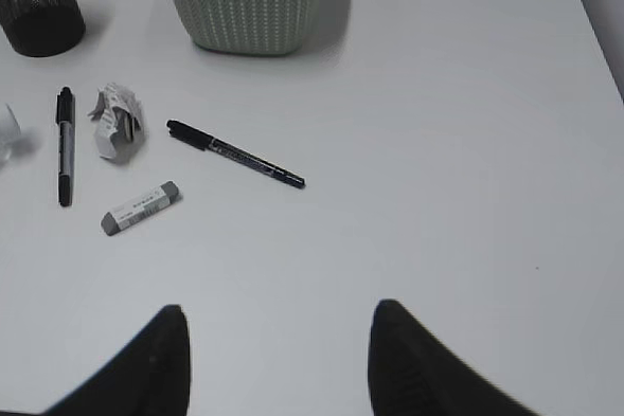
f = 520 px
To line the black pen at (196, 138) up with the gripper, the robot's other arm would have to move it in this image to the right.
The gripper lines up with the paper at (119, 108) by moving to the left.
